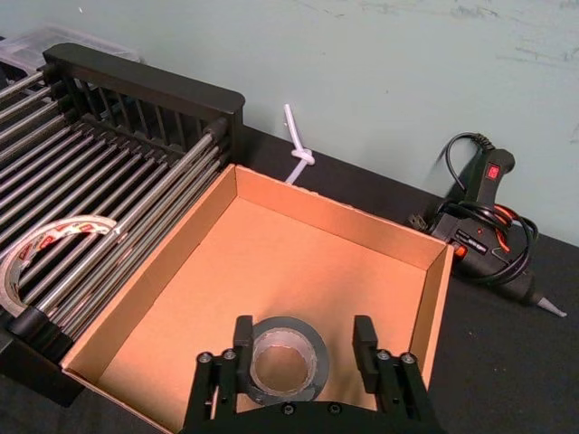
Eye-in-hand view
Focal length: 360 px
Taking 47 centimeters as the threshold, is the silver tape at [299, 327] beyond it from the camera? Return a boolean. false
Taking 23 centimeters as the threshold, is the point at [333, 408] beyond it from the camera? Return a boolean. false
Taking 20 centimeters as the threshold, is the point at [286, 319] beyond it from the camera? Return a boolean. true
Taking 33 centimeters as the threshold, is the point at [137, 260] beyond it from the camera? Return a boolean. false
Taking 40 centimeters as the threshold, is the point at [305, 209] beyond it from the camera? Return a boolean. false
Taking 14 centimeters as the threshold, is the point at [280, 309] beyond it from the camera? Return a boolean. true
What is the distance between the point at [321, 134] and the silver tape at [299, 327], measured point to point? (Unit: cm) 22.6
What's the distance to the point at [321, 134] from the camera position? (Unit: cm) 38.8
